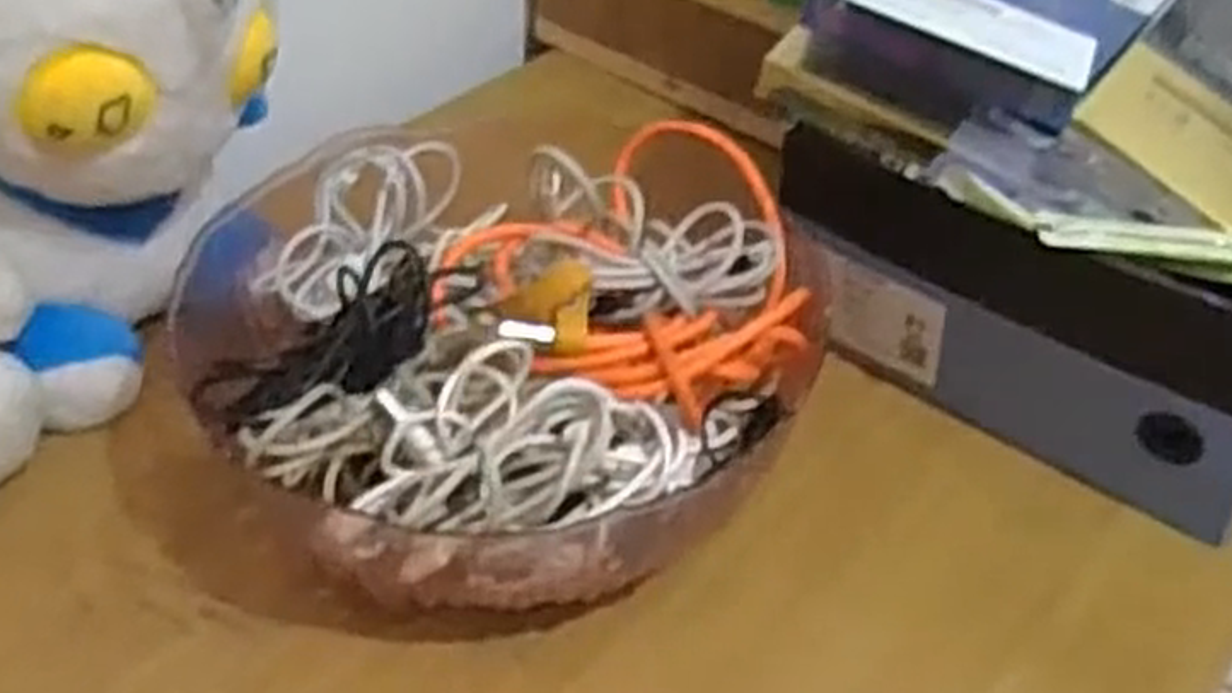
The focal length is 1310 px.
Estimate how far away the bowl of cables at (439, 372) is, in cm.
54.0
